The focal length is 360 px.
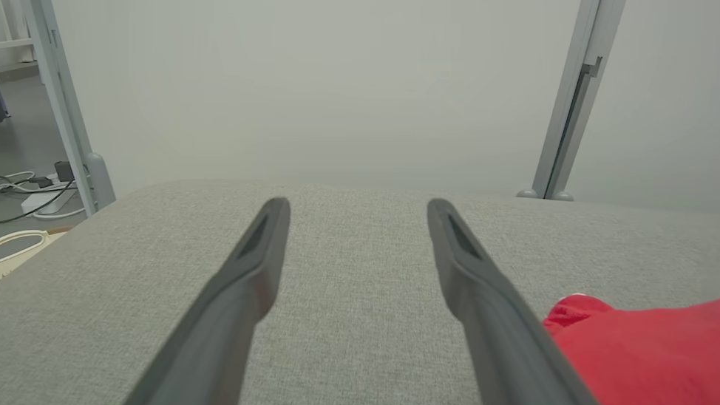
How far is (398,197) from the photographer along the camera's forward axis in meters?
0.434

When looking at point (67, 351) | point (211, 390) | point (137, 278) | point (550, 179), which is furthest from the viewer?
point (550, 179)

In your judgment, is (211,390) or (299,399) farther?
(299,399)

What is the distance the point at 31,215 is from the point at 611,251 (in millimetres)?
1433

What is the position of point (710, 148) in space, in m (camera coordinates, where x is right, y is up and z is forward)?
(0.667, 0.103, 0.654)

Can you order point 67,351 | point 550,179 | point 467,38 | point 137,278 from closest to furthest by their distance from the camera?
1. point 67,351
2. point 137,278
3. point 467,38
4. point 550,179

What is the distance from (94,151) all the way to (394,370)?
0.926m

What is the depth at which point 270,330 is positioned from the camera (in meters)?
0.256

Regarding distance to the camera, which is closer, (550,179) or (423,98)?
(423,98)

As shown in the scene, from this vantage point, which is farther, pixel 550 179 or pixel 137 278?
pixel 550 179

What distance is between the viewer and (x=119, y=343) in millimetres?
248

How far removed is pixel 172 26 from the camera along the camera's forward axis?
2.232ft

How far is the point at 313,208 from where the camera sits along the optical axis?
1.338 feet

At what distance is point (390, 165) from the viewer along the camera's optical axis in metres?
0.764

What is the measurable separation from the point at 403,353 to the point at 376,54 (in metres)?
0.557

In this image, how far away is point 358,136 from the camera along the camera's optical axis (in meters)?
0.741

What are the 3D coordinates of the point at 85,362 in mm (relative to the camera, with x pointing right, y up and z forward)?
(-175, -102, 235)

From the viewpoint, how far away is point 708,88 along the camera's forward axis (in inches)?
23.76

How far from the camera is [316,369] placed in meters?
0.231

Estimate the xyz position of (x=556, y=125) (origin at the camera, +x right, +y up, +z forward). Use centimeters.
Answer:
(37.4, 14.7, 67.8)

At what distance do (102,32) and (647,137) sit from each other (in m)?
1.080

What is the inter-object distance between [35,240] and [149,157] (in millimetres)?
279

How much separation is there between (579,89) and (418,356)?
0.633m
